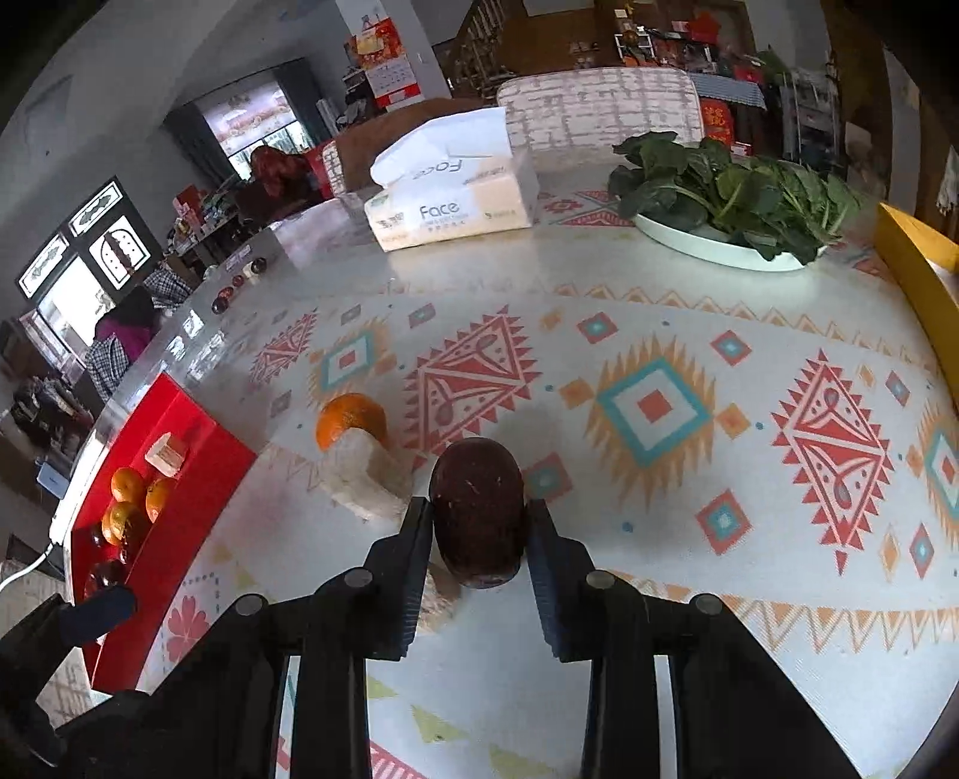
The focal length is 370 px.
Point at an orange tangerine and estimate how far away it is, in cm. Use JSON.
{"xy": [350, 419], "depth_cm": 15.0}
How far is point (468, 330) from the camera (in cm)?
21.0
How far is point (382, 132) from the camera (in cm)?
66.5
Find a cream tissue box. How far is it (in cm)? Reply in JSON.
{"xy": [449, 207], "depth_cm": 26.1}
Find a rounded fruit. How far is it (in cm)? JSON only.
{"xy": [479, 509], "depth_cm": 11.1}
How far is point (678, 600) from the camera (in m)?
0.096
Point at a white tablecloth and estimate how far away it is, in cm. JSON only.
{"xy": [519, 669], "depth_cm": 9.9}
